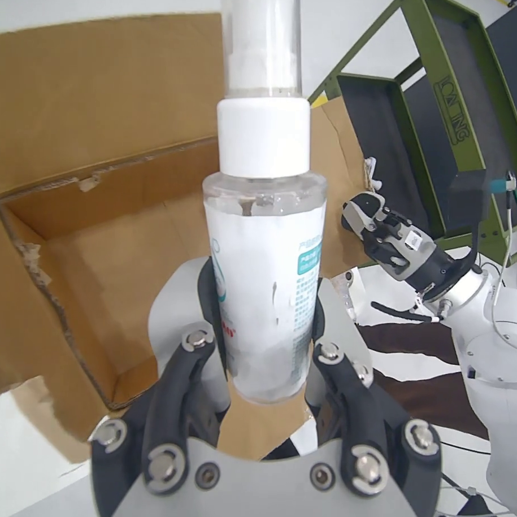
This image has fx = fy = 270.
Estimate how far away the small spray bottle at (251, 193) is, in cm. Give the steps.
Actual size: about 3.8 cm
Endpoints: (204, 193), (326, 193)
Size in the image = 326 - 204 = 122 px
Depth = focal length * actual size / size in the image = 270 * 3.8 / 122 = 8.4 cm
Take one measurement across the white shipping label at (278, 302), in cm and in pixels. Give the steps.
Actual size: about 3.6 cm
Endpoints: (220, 302), (315, 302)
Size in the image = 315 - 220 = 95 px
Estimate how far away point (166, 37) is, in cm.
22.7
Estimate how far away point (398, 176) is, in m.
1.035
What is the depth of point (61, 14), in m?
0.911
